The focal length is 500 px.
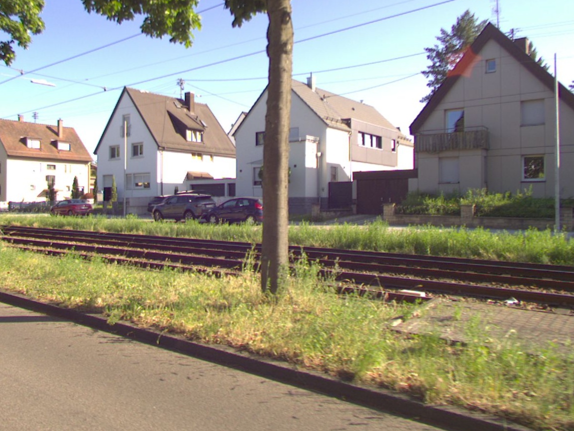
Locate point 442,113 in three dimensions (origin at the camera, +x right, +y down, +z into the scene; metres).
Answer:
(8.78, -5.68, 29.90)

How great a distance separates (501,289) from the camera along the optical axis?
9457 mm

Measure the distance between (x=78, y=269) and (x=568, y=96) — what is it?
25.5m

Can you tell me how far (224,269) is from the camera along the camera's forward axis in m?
11.1

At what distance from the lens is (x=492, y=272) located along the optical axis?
36.2 feet

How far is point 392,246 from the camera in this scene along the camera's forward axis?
45.9ft

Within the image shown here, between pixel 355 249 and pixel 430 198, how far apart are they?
15474mm

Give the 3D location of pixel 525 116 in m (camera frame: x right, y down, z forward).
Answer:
(12.27, -5.05, 27.89)

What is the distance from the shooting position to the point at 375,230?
24.7 meters

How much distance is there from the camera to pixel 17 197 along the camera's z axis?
196 feet

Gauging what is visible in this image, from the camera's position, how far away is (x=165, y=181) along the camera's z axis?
44.0 meters

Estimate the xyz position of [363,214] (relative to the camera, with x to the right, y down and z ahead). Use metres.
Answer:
(4.58, -0.06, 31.60)

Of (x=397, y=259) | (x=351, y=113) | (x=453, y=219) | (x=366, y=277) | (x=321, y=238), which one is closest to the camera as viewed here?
(x=366, y=277)

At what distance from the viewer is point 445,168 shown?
29149 millimetres

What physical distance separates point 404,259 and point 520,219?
12.0 metres

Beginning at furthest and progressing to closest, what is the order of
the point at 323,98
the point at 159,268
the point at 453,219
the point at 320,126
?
the point at 323,98 → the point at 320,126 → the point at 453,219 → the point at 159,268

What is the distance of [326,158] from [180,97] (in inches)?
917

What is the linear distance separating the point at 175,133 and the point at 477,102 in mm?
27564

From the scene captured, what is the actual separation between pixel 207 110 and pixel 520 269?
46831 mm

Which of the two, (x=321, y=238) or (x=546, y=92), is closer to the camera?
(x=321, y=238)

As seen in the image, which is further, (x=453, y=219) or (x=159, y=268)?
(x=453, y=219)

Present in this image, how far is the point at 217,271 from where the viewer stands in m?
11.2

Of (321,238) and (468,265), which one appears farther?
(321,238)
